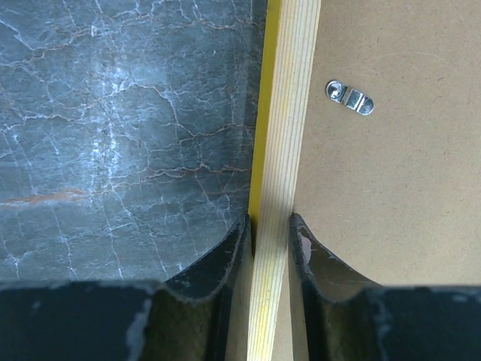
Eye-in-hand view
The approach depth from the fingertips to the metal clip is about 39 millimetres.
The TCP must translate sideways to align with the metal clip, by 36 millimetres right.
